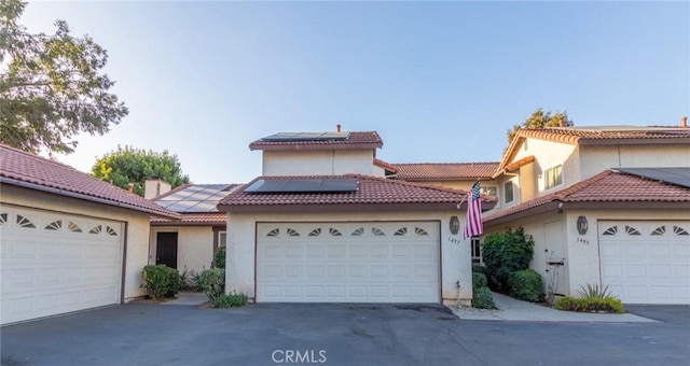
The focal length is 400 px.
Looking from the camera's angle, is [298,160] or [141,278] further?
[298,160]

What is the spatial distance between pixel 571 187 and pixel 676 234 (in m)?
2.89

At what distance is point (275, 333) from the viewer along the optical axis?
7.70 m

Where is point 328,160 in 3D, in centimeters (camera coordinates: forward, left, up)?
(1574, 65, 86)

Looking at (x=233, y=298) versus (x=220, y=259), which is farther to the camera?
(x=220, y=259)

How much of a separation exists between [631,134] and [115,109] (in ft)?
77.2

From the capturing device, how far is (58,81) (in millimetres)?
19984

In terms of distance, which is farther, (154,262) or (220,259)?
(154,262)

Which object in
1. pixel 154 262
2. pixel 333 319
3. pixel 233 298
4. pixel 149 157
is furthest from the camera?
pixel 149 157

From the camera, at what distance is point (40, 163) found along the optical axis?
10875 mm

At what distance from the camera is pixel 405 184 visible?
13297 millimetres

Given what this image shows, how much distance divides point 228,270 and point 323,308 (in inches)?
123

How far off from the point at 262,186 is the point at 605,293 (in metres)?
10.5

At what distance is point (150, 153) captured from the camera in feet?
111

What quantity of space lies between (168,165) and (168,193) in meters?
15.2

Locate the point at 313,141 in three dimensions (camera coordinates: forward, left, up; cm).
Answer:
(1554, 123, 160)

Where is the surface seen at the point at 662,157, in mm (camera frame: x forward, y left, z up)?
(14391, -11329, 904)

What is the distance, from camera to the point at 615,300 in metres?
10.4

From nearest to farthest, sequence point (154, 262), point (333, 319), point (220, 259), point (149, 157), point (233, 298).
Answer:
1. point (333, 319)
2. point (233, 298)
3. point (220, 259)
4. point (154, 262)
5. point (149, 157)

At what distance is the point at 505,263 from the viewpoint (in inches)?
576

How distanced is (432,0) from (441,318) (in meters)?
9.93

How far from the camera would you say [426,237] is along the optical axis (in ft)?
38.4

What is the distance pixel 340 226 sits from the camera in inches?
471
